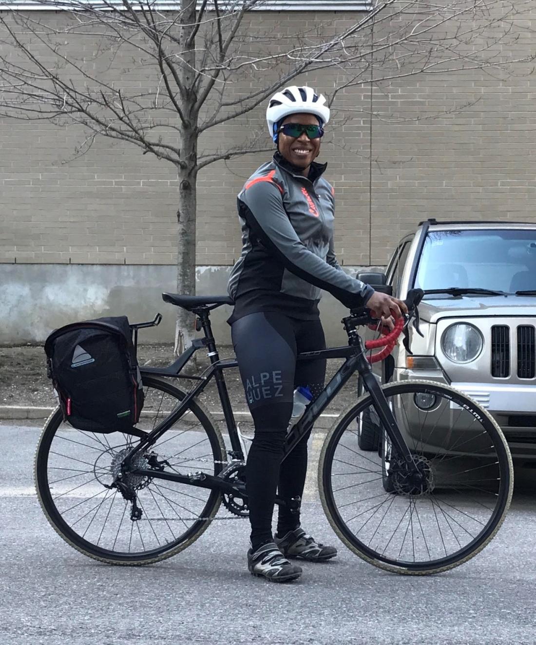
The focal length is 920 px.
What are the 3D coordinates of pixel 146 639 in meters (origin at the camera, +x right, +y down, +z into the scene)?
(-0.43, 1.12, 3.25)

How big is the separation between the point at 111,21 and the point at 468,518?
24.8 ft

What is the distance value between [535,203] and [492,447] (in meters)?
10.1

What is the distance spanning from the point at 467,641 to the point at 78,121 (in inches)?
327

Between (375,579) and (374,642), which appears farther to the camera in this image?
(375,579)

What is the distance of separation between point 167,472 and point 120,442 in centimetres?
25

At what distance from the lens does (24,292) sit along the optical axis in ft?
44.2

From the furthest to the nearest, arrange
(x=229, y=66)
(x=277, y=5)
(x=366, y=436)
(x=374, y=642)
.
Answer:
(x=277, y=5)
(x=229, y=66)
(x=366, y=436)
(x=374, y=642)

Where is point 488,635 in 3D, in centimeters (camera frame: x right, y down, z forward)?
(80, 113, 333)

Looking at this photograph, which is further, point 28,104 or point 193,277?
point 28,104

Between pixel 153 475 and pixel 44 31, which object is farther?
pixel 44 31

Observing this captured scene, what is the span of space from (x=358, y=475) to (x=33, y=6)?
10.9 metres

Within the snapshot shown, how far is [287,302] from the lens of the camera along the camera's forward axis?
3977mm

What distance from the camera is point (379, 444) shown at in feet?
13.8

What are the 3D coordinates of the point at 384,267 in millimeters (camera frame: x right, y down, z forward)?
(1694, -803, 13367)

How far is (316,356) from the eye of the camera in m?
4.05

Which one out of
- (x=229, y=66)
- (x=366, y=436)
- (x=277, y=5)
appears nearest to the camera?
(x=366, y=436)

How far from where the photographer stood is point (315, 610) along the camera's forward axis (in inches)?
140

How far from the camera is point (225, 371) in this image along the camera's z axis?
4383 mm

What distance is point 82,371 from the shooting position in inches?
156

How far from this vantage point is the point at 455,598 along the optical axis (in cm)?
373

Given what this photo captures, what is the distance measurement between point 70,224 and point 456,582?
10430mm

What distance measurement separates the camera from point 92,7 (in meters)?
9.62
